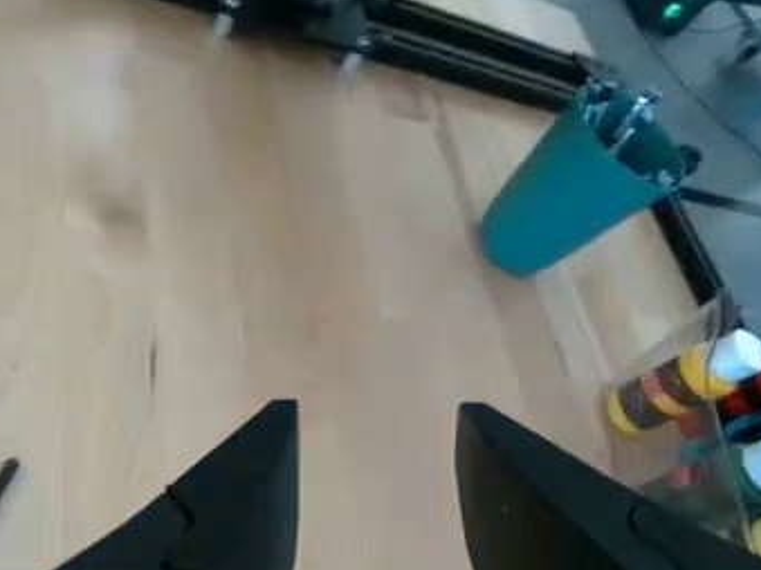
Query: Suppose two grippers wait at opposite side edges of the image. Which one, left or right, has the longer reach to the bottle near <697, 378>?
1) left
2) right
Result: 1)
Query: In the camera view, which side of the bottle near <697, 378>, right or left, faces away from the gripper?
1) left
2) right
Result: 2)
